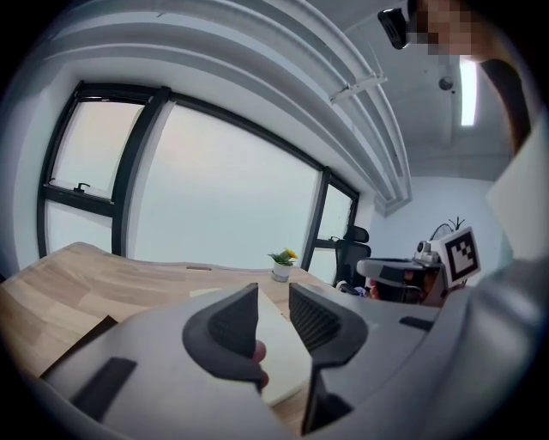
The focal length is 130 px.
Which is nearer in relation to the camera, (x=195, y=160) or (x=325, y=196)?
(x=195, y=160)

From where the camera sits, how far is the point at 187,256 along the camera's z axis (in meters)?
0.85

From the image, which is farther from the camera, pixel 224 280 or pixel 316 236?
pixel 316 236

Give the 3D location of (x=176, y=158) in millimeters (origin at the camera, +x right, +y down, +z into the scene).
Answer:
(-682, -426, 732)

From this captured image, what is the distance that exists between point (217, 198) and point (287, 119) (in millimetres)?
784

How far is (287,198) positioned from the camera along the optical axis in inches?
49.70

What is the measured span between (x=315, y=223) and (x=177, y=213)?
128.7cm

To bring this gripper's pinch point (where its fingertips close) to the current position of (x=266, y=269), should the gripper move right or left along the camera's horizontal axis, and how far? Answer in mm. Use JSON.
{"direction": "left", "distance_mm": 55}

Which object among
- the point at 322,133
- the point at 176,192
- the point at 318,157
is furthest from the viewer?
the point at 318,157

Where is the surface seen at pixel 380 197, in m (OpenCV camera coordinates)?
(1.985, -0.414, 2.001)

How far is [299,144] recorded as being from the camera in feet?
3.65

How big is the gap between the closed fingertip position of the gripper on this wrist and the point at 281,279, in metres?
0.61

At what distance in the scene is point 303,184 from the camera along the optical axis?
1.35 m

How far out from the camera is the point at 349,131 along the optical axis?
39.21 inches

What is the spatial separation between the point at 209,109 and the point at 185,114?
0.616 ft

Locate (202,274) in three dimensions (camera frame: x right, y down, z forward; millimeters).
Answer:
(-328, 252, 522)

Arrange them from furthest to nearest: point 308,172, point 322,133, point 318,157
point 308,172 → point 318,157 → point 322,133

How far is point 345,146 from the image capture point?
3.784ft

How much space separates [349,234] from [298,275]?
85.2 cm

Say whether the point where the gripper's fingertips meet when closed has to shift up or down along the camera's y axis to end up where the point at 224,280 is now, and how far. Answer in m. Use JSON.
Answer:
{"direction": "down", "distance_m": 0.224}

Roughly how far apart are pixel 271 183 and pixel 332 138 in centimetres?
70.9

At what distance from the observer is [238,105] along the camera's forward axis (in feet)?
2.40

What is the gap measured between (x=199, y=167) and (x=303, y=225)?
1139mm

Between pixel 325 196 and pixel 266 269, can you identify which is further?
pixel 325 196

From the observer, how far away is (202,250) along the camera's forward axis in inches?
35.92

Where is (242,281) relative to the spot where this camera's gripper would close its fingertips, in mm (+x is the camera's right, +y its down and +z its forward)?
(-157, 240, 460)

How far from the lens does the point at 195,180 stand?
825 millimetres
